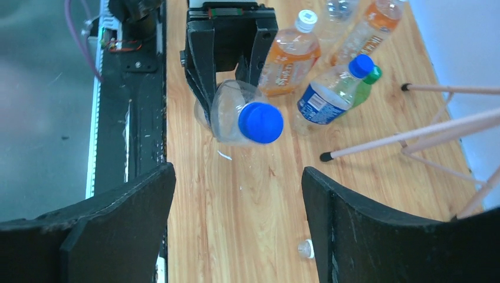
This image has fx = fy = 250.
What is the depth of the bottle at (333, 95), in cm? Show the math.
Actual size ≈ 7.5 cm
Edges: (319, 75), (345, 111)
Size in pixels = √((345 - 319)² + (111 - 75)²) = 44 px
Depth = focal length · actual size / size in pixels = 250 · 7.5 / 44 = 42.6 cm
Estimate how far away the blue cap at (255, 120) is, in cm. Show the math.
Actual size ≈ 3.4 cm
Edges: (239, 115), (282, 129)
Size in pixels = √((282 - 239)² + (129 - 115)²) = 45 px
Depth = focal length · actual size / size in pixels = 250 · 3.4 / 45 = 18.9 cm
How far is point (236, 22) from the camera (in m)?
0.221
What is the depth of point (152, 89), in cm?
51.6
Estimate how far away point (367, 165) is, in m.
0.558
